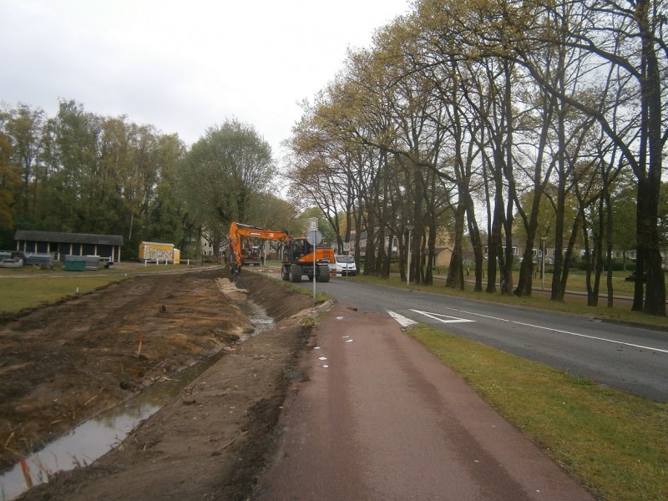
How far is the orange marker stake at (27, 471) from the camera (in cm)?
508.2
